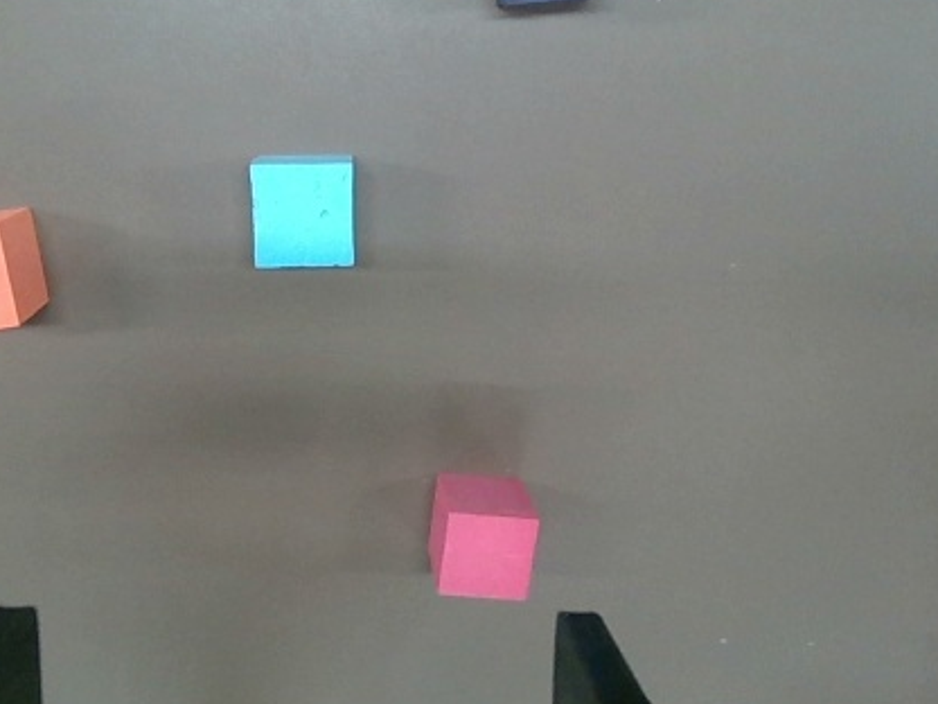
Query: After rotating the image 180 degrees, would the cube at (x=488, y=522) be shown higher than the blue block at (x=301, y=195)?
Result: Yes
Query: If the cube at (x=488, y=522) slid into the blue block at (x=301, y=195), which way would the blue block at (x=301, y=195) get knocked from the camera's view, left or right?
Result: Left
